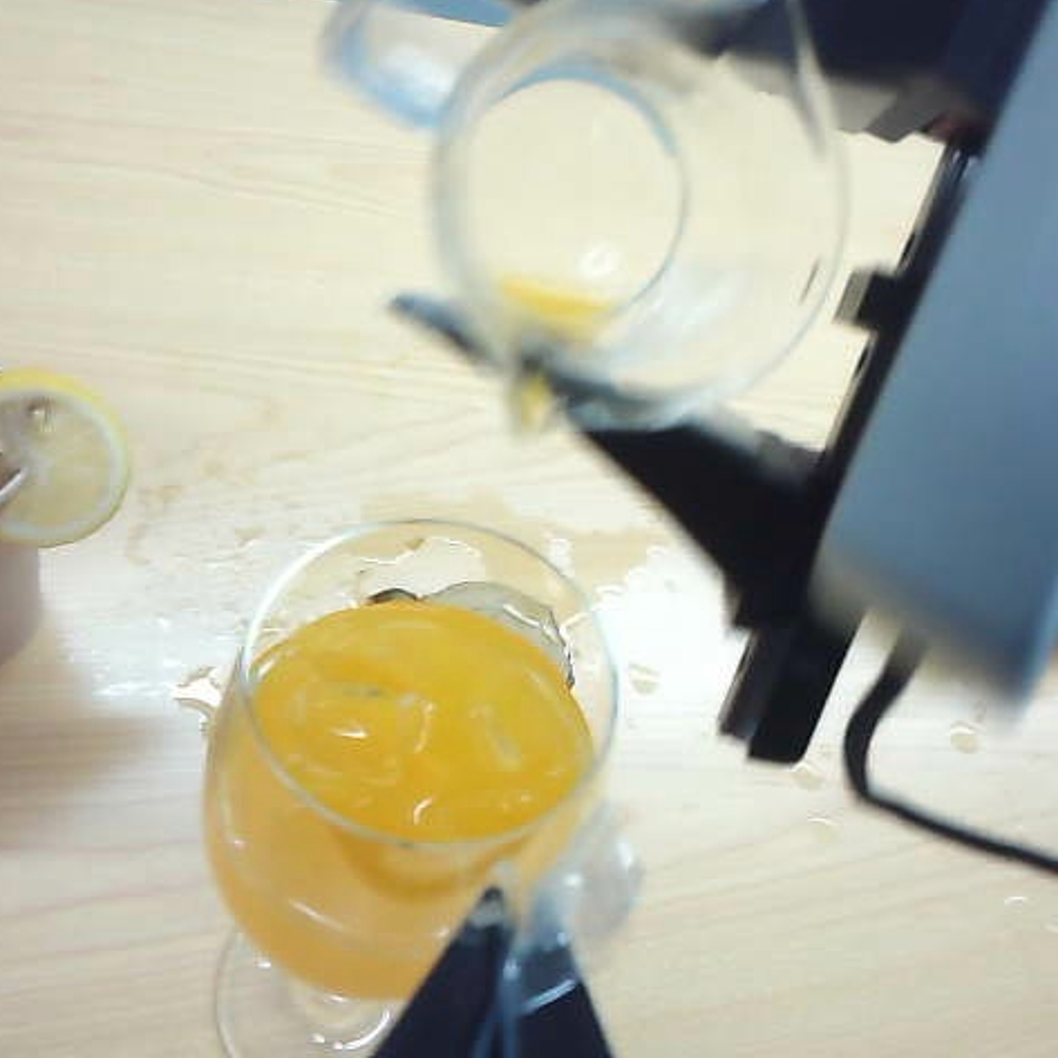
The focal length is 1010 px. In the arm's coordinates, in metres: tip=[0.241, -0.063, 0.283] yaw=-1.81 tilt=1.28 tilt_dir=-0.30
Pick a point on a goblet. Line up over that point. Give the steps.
Goblet: at (417, 748)
Going straight down, the gripper lands: below the picture
Offset right in the picture ~ -0.011 m
Offset up in the picture ~ 0.067 m
Picture right, in the arm's axes = (cos(yaw), sin(yaw)) = (cos(-1.81), sin(-1.81)) = (-0.237, -0.972)
Picture up, in the arm's axes = (-sin(yaw), cos(yaw)) = (0.972, -0.237)
Move = offset right * picture right + offset up * picture up = -0.011 * (-0.237, -0.972) + 0.067 * (0.972, -0.237) = (0.068, -0.005) m
New position = tip + move = (0.241, -0.063) + (0.068, -0.005) = (0.309, -0.068) m
Distance to move = sqrt(0.068**2 + (-0.005)**2) = 0.068 m
Lined up before moving (within 0.02 m)? 0.068 >= 0.02, so no
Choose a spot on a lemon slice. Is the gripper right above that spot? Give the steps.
Lemon slice: at (65, 468)
Going straight down, the gripper lands: below the picture
Offset right in the picture ~ -0.125 m
Offset up in the picture ~ 0.179 m
Picture right, in the arm's axes = (cos(yaw), sin(yaw)) = (cos(-1.81), sin(-1.81)) = (-0.237, -0.972)
Picture up, in the arm's axes = (-sin(yaw), cos(yaw)) = (0.972, -0.237)
Move = offset right * picture right + offset up * picture up = -0.125 * (-0.237, -0.972) + 0.179 * (0.972, -0.237) = (0.204, 0.079) m
New position = tip + move = (0.241, -0.063) + (0.204, 0.079) = (0.445, 0.016) m
Distance to move = sqrt(0.204**2 + 0.079**2) = 0.219 m
Lined up (within 0.02 m)? 0.219 >= 0.02, so no
